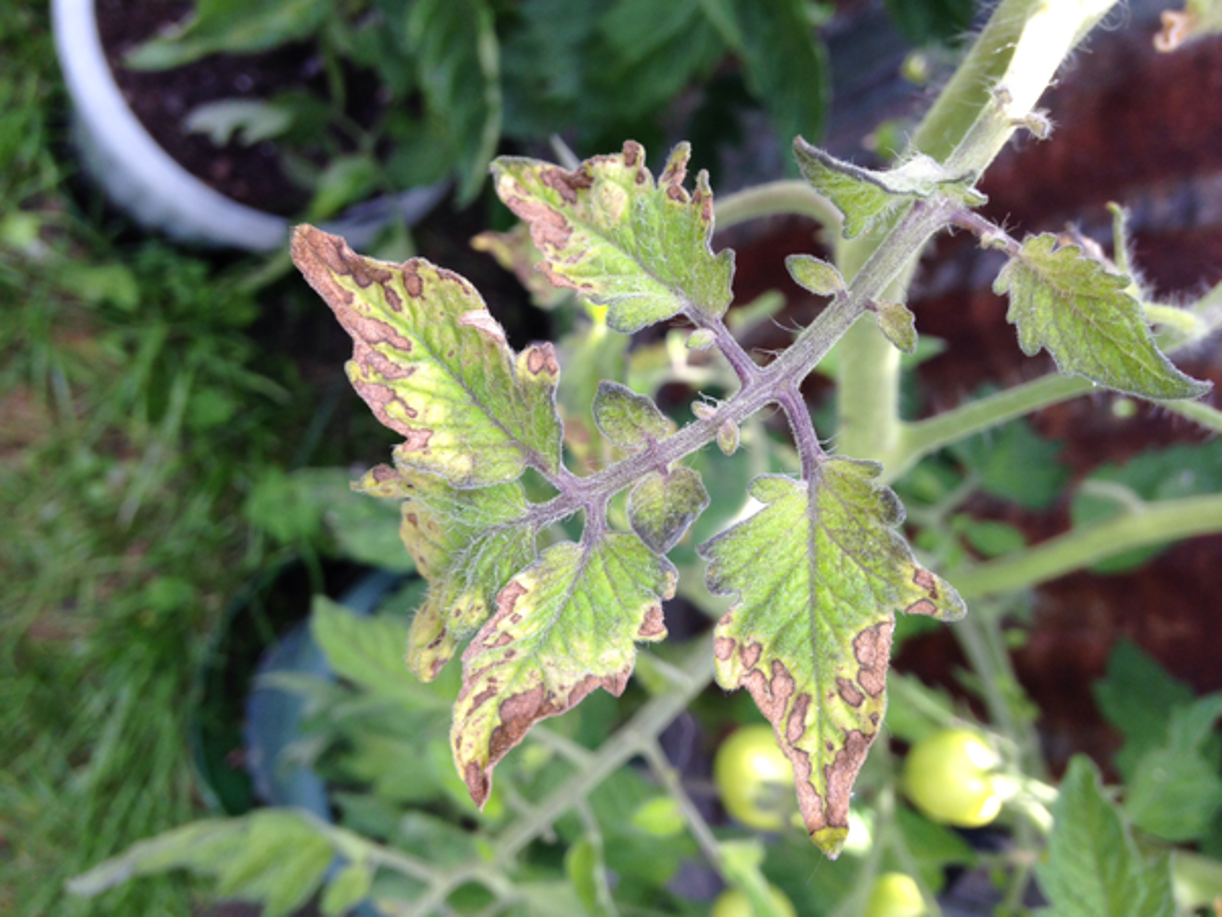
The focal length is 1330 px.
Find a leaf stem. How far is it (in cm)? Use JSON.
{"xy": [803, 430], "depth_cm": 21.9}
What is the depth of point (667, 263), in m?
0.23
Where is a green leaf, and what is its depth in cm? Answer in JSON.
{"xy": [819, 622], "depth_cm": 22.0}
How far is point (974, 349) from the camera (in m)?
0.52
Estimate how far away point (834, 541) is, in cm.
22.1
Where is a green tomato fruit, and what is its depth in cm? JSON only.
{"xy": [954, 779], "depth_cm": 36.0}
